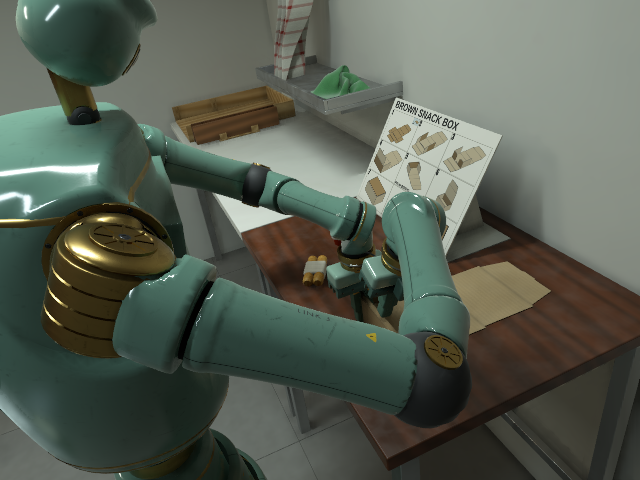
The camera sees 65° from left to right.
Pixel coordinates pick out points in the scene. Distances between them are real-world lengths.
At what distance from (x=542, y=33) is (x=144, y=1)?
767mm

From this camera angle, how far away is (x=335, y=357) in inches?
17.55

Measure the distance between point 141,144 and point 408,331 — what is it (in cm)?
38.9

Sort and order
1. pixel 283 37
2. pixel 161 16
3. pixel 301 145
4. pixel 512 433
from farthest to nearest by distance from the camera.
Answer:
pixel 161 16
pixel 301 145
pixel 283 37
pixel 512 433

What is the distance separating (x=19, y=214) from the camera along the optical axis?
0.467 meters

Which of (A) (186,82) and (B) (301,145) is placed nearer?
(B) (301,145)

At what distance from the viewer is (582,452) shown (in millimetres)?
1250

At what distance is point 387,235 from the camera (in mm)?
727

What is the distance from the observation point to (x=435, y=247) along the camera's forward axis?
63.7cm

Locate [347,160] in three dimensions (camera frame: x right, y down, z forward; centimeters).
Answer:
(9.5, -27.6, 172.8)

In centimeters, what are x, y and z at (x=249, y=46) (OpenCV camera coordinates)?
(-34.8, -95.5, 245.5)

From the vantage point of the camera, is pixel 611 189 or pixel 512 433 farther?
pixel 512 433

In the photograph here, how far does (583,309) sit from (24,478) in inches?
72.92

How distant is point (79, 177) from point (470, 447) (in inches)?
59.93

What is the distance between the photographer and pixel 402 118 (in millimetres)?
1326

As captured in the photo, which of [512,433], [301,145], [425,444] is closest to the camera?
[425,444]

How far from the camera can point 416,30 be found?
1349 mm

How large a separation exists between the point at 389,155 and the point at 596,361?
725mm

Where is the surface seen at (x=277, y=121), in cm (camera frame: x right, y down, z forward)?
(-18.5, -51.6, 216.7)

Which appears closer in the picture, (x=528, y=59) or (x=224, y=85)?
(x=528, y=59)

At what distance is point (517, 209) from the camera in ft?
3.921

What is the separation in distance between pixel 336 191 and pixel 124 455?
101.8 cm

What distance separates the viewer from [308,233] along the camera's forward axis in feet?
4.328
